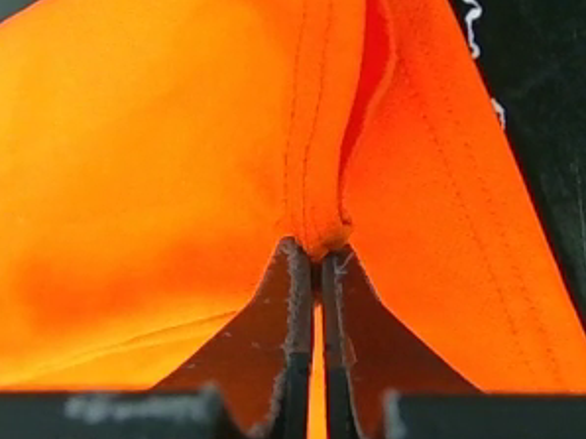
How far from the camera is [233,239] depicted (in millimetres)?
204

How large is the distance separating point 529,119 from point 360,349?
11.2 cm

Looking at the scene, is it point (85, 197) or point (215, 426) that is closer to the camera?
point (215, 426)

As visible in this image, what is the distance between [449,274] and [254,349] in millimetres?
106

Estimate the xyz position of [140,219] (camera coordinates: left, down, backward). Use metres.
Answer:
(0.041, 0.000, -0.210)

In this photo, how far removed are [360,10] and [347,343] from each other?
0.094 meters

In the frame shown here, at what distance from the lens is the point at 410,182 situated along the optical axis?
0.604ft

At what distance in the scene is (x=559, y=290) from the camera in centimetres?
18.9

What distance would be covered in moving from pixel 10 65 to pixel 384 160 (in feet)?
0.343

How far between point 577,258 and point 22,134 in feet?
0.492

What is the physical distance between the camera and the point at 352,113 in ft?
0.554

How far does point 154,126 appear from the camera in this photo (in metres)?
0.199

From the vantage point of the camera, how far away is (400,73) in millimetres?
178

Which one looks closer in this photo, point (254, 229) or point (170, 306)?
point (254, 229)

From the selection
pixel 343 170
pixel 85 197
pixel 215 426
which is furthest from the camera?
pixel 85 197

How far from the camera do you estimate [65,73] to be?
0.665ft

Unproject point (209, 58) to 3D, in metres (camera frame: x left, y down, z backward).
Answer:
(0.020, -0.040, -0.188)

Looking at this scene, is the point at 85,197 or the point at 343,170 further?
the point at 85,197

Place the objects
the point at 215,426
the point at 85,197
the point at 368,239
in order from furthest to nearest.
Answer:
the point at 85,197, the point at 368,239, the point at 215,426

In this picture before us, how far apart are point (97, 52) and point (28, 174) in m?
0.041

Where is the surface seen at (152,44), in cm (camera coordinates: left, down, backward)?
(3.5, -4.4, -19.2)

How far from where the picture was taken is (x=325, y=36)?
169mm

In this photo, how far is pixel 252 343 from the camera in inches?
3.77
